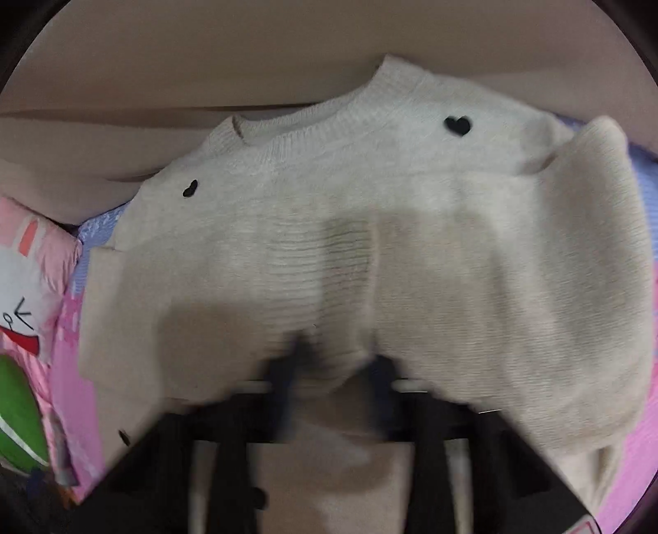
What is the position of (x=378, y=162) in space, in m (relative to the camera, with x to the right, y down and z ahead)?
(0.026, -0.063, 0.129)

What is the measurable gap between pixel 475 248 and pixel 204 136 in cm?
23.9

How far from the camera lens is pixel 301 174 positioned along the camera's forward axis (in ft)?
0.476

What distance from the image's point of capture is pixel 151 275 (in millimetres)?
170

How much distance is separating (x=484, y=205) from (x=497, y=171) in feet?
0.081

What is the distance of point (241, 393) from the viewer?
0.255ft

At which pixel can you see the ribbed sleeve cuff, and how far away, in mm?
(329, 328), 112 mm

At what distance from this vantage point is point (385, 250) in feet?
0.371

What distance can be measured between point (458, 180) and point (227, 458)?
0.147 meters

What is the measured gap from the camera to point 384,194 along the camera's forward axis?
0.401 ft

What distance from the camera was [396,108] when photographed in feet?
0.423

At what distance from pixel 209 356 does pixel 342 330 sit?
8.1 centimetres

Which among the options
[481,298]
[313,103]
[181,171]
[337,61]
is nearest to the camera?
[481,298]

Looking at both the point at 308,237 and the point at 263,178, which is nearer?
the point at 308,237

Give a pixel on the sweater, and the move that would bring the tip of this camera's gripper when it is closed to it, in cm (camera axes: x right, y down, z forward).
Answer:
(370,229), offset (1.8, -5.9, -1.0)

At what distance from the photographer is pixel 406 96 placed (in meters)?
0.123

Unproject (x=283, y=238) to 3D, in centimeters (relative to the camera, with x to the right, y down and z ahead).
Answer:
(-2.6, -2.1, 13.7)

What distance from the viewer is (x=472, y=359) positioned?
0.088 m
